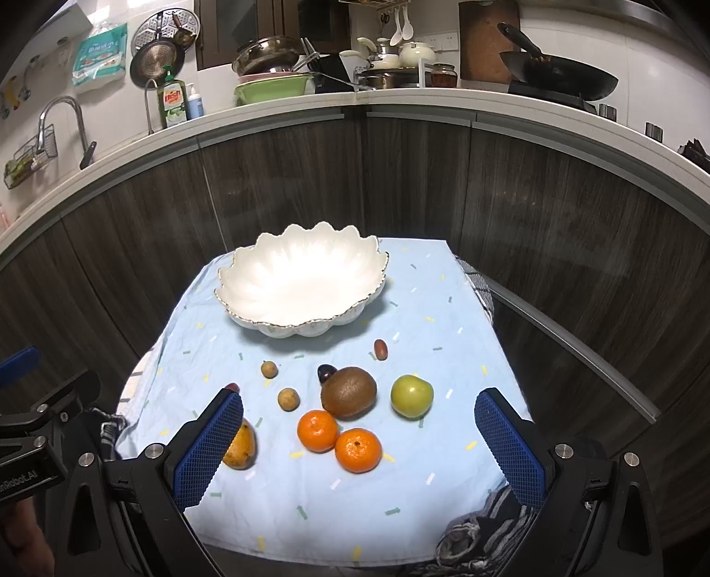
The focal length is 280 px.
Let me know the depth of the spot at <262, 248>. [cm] 52.5 cm
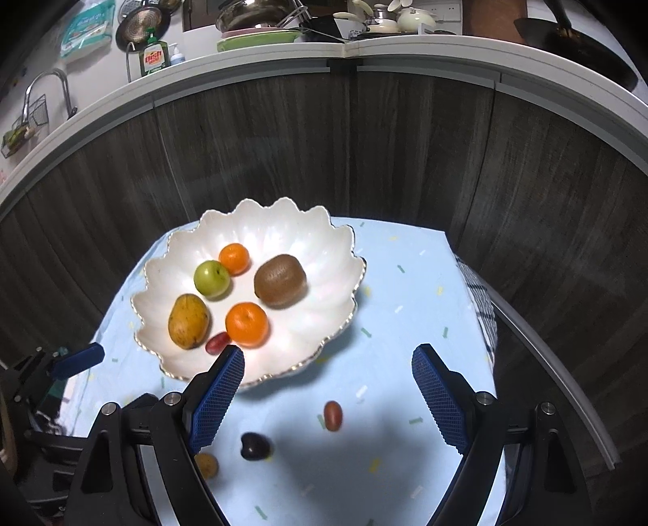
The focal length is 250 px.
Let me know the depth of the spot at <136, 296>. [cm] 23.7 cm
